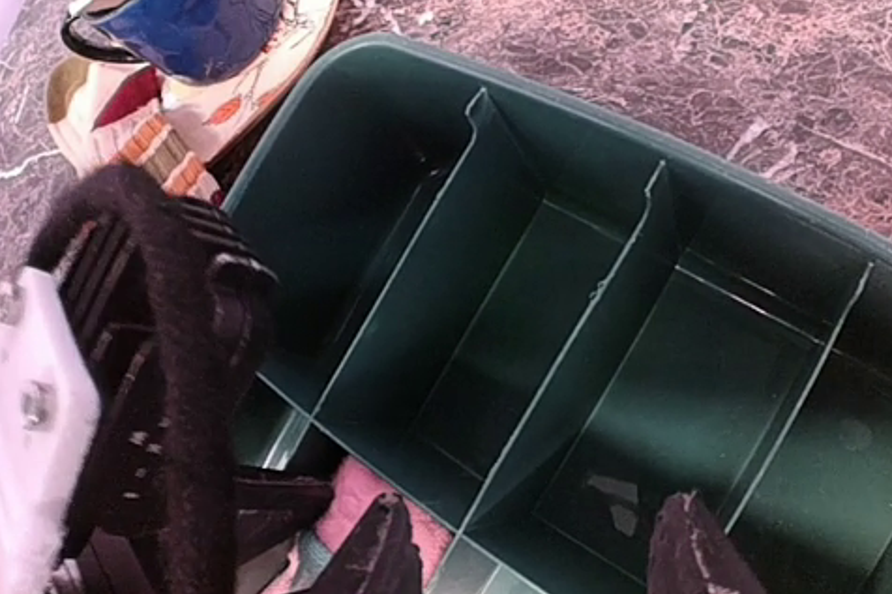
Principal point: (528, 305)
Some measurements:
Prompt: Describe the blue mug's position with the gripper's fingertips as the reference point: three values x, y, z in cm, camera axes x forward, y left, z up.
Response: [19.1, 16.4, 17.6]

